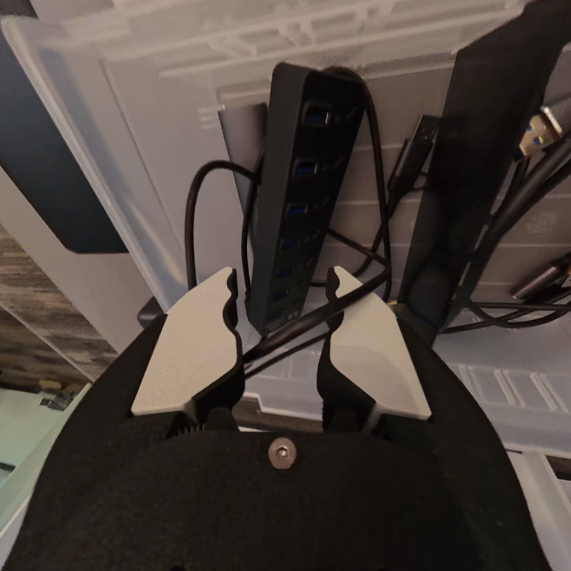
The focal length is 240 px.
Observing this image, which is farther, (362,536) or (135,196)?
(135,196)

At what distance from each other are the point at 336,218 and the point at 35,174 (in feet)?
0.86

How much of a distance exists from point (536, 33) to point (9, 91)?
293 mm

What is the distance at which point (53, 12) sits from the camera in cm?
13.8

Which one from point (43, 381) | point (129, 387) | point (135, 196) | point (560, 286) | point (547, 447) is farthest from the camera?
point (43, 381)

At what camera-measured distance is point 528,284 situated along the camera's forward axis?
6.89 inches

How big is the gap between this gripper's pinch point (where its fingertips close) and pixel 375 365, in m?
0.08

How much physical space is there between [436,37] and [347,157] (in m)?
0.06

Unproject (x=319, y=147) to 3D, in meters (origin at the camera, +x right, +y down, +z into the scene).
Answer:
(0.017, -0.070, 0.123)

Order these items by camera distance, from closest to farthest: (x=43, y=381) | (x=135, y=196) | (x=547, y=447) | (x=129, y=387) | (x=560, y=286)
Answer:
(x=129, y=387) → (x=135, y=196) → (x=547, y=447) → (x=560, y=286) → (x=43, y=381)

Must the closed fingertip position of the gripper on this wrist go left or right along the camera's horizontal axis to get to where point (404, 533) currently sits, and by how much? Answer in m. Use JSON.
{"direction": "right", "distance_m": 0.021}

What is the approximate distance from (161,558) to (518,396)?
228 millimetres

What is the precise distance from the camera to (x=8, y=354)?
2.58 m

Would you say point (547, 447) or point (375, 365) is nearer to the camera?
point (375, 365)

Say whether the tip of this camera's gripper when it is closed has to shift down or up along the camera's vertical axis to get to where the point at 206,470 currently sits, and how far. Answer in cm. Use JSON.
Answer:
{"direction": "down", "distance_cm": 4.5}

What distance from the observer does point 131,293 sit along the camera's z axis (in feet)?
0.95

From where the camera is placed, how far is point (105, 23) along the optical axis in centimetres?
6.6

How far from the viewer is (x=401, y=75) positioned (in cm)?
12.7

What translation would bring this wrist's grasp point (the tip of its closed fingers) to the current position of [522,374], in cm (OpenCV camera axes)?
(17.6, 7.4, 3.3)

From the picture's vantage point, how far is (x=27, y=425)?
2.79 m

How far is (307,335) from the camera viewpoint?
0.22 m

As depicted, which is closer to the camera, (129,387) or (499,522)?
(499,522)

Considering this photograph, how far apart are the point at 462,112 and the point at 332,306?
109 millimetres

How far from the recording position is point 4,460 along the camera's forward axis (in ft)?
8.34

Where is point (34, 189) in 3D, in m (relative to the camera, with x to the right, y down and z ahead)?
(-0.229, -0.088, 0.219)

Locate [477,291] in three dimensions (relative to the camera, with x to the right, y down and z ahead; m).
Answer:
(0.158, 0.005, 0.198)

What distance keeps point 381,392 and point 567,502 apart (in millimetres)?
2565
